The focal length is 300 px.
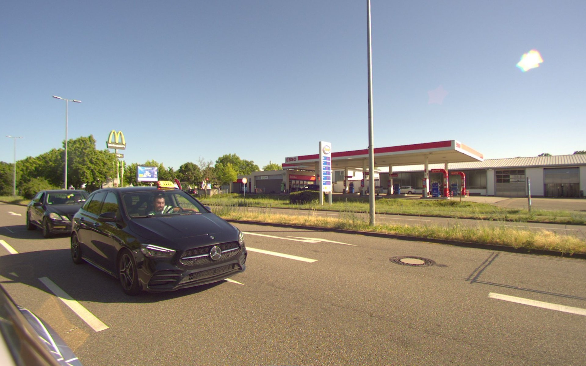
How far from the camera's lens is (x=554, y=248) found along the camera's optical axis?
648 centimetres

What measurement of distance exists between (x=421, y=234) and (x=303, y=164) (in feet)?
128

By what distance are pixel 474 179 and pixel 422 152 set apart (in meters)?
23.3

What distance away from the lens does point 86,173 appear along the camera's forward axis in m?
79.6

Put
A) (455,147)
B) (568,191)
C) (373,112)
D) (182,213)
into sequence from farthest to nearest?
(568,191) → (455,147) → (373,112) → (182,213)

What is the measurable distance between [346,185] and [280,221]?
140 ft

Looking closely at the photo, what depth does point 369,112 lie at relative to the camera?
993 centimetres

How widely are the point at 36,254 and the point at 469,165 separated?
5911cm

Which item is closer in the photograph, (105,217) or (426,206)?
(105,217)

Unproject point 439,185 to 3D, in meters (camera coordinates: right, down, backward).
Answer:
(17.30, 0.44, -34.83)

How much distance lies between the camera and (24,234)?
34.2 feet

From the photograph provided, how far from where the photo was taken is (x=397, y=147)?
3459 cm

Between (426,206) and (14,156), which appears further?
(14,156)

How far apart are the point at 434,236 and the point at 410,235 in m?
0.63

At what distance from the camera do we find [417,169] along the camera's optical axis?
5797cm

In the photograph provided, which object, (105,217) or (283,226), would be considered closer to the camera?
(105,217)

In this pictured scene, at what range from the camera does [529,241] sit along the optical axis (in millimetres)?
6950

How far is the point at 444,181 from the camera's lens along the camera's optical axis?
3450 cm

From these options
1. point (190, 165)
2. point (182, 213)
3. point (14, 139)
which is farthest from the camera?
point (190, 165)

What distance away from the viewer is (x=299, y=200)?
107 ft

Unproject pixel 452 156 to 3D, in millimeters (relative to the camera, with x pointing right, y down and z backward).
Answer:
(20616, -3065, -38308)

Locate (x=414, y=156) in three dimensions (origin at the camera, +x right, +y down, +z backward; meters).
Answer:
(15.12, -3.03, -36.50)

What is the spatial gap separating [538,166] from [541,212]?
3150 centimetres
